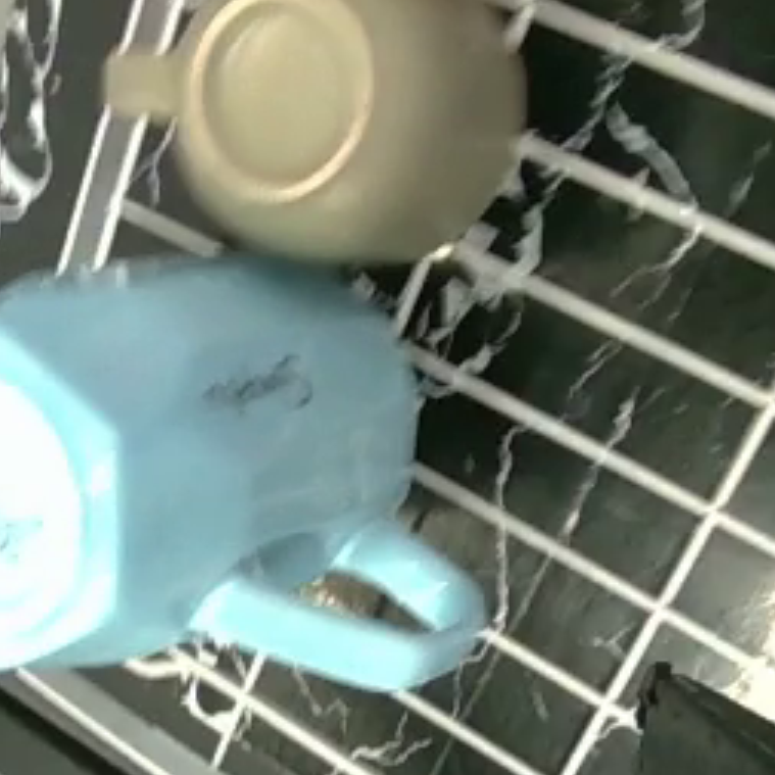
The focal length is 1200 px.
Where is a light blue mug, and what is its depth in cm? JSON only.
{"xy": [120, 470], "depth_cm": 19.9}
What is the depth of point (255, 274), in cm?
25.3
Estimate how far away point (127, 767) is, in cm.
41.4
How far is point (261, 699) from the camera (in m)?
0.376
